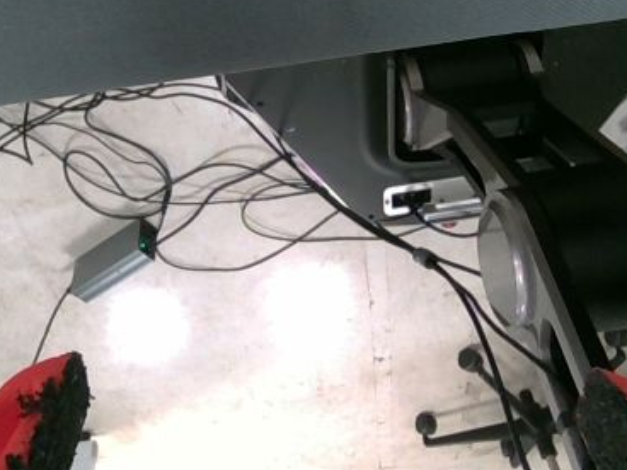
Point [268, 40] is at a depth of 18.4cm.
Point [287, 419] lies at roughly 188.1cm from the camera.
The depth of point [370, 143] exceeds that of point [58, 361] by 81.3cm.
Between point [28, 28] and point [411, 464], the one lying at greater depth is point [411, 464].
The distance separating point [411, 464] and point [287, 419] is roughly 52.3cm.
